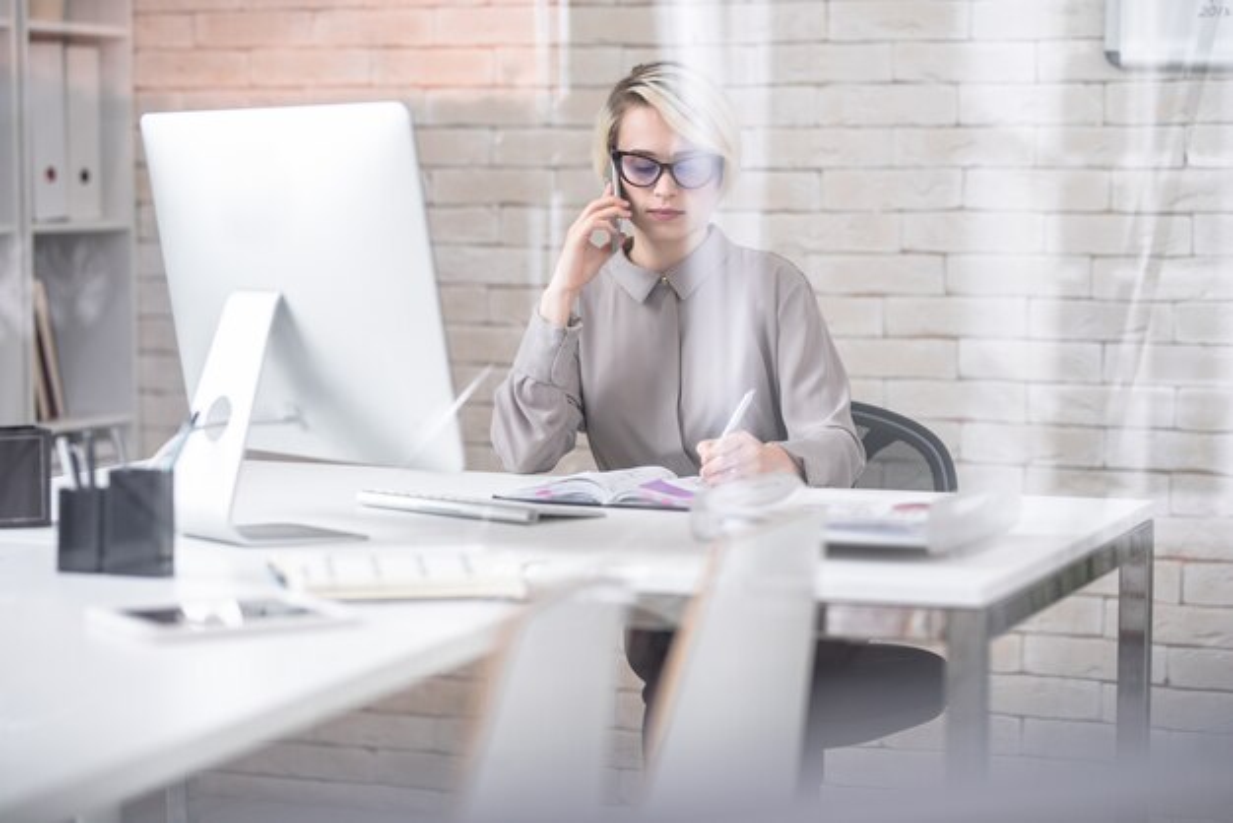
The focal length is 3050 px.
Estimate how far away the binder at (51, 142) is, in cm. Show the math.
Edge pixels: (45, 41), (51, 221)
Physical size ≈ 31.5 cm
Apparent size = √((51 - 45)² + (221 - 41)²) = 180 px
Distance = focal length × physical size / apparent size = 3050 × 31.5 / 180 = 533.8 cm
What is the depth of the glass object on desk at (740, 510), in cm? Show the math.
Edge pixels: (690, 524), (803, 483)
Physical size ≈ 15.0 cm
Apparent size = √((803 - 690)² + (524 - 483)²) = 120 px
Distance = focal length × physical size / apparent size = 3050 × 15.0 / 120 = 381.2 cm
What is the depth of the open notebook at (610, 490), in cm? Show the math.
Edge pixels: (501, 493), (700, 493)
Physical size ≈ 26.8 cm
Apparent size = 700 - 501 = 199 px
Distance = focal length × physical size / apparent size = 3050 × 26.8 / 199 = 410.8 cm
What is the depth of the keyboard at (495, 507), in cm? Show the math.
Edge pixels: (357, 494), (601, 517)
Physical size ≈ 32.4 cm
Apparent size = √((601 - 357)² + (517 - 494)²) = 245 px
Distance = focal length × physical size / apparent size = 3050 × 32.4 / 245 = 403.3 cm
